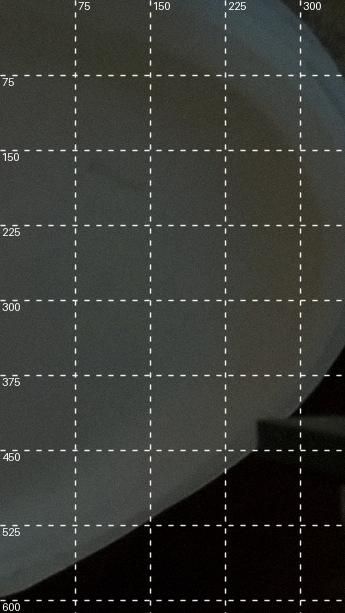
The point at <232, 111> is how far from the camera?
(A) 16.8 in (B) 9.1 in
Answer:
B
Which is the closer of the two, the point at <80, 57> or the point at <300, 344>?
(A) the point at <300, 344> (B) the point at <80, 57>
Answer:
B
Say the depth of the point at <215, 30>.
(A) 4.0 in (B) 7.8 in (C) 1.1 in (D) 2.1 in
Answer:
B
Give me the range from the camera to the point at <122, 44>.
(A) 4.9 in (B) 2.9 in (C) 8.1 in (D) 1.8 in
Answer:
C
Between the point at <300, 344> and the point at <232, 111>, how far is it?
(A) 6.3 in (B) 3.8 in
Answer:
B
